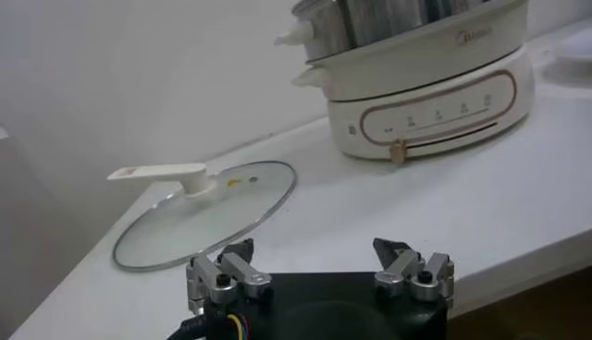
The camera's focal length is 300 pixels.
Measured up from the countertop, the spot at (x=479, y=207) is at 0.0 cm.
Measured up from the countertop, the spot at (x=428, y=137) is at 3.5 cm.
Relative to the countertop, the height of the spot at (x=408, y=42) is 14.1 cm.
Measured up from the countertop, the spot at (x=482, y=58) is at 10.1 cm.
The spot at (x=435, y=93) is 8.2 cm above the countertop.
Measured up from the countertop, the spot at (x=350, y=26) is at 17.4 cm.
